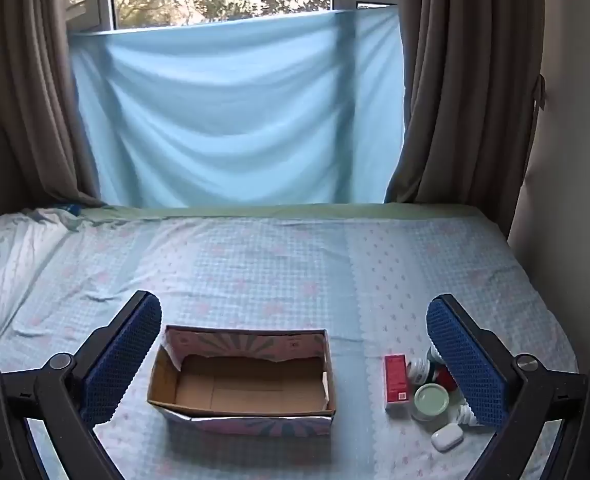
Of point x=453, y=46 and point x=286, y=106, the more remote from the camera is point x=286, y=106.
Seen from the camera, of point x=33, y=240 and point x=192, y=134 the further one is point x=192, y=134.
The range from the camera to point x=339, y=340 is 66 centimeters.
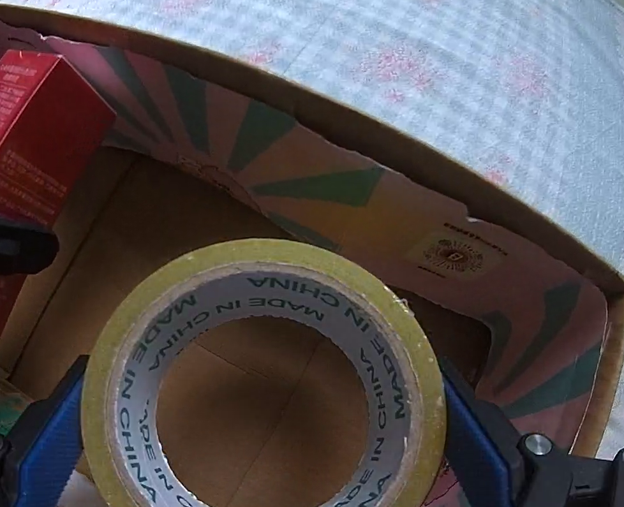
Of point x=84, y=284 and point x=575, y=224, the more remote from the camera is point x=575, y=224.
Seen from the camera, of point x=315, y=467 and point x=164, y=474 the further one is point x=315, y=467.
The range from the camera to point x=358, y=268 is 11 centimeters.
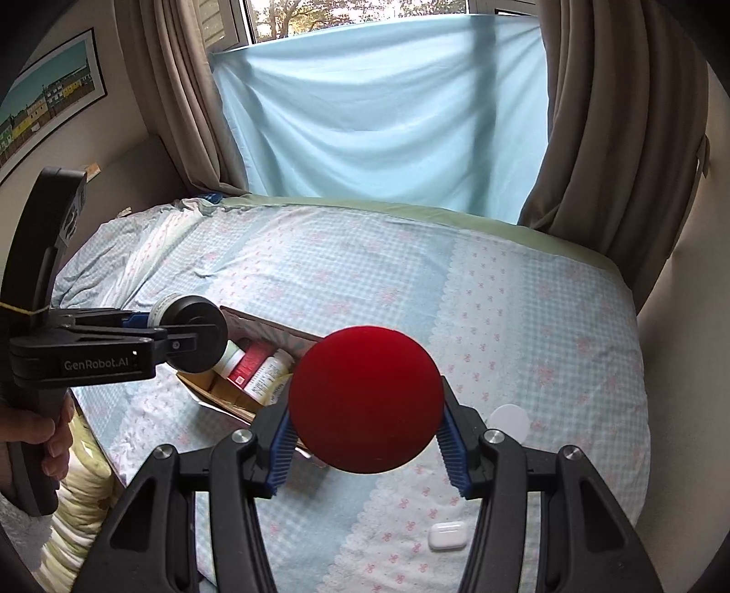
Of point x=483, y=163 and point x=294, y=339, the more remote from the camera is point x=483, y=163.
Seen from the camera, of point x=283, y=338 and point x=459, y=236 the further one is point x=459, y=236.
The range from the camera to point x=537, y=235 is 65 centimeters.
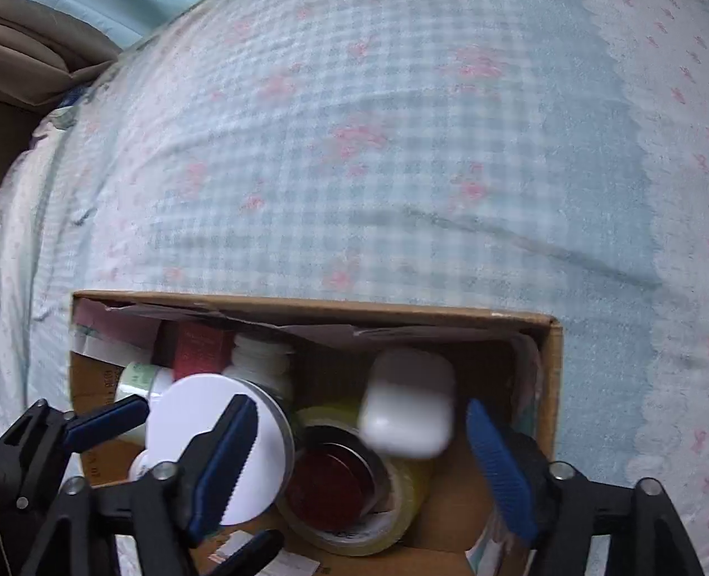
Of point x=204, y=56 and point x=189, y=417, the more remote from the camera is point x=204, y=56.
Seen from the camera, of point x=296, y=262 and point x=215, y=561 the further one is point x=296, y=262.
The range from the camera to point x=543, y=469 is 7 centimeters.
